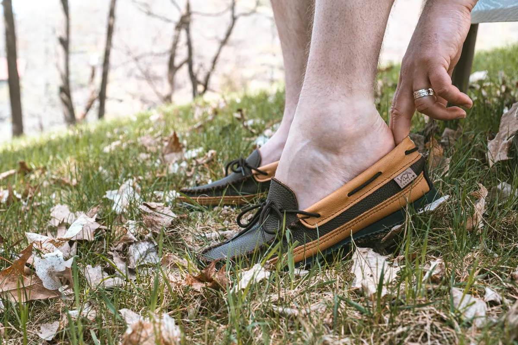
> What is the longest dimension of the leather upper located at (333, 209)?
A: 25.1 centimetres B: 48.9 centimetres
A
> distance from the leather upper located at (333, 209) to the leather lace located at (266, 212)?
A: 13.5 centimetres B: 7.0 centimetres C: 3.7 centimetres
B
> In this picture, how far from the camera is the leather lace located at (266, 212)?
A: 57.5 centimetres B: 109.1 centimetres
A
